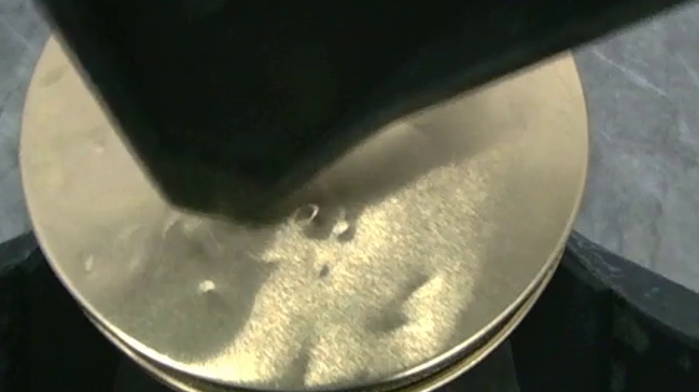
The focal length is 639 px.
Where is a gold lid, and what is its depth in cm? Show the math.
Pixel: (372, 271)
Edge pixels: (29, 211), (568, 232)
Size in the image = sqrt((568 - 29)^2 + (232 - 211)^2) = 539 px
True size: about 7.0 cm
Distance from the camera = focal length * true size / size in the image = 639 * 7.0 / 539 = 8.3 cm
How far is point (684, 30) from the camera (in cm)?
18.6
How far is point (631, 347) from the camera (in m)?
0.08
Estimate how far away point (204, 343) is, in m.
0.07
